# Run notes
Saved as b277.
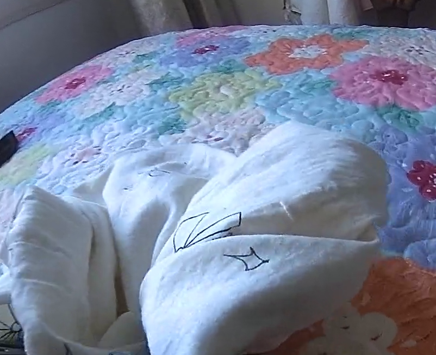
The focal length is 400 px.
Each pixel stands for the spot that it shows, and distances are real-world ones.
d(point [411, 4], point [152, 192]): 964 mm
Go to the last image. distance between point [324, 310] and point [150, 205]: 102 mm
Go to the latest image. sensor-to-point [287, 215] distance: 125 mm
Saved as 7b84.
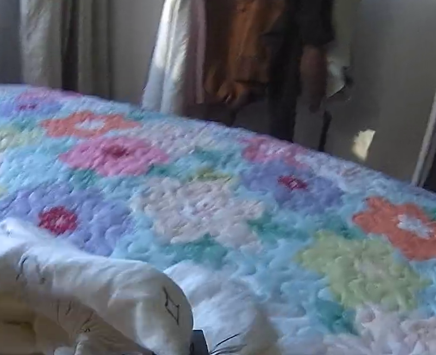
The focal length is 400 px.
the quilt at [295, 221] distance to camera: 493 mm
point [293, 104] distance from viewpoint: 1045 mm
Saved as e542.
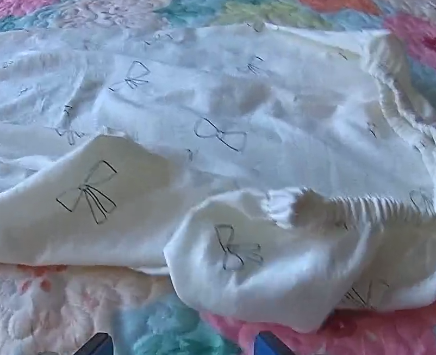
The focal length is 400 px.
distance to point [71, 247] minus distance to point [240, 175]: -47 mm
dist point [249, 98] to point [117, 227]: 166 mm
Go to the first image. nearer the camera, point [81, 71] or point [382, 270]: Point [382, 270]
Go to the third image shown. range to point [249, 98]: 343 mm
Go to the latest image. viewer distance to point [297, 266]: 208 mm
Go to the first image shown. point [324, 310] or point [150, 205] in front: Point [324, 310]
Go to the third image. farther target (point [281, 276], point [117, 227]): Point [117, 227]
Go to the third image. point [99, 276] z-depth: 249 mm
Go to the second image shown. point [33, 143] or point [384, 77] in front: Point [33, 143]
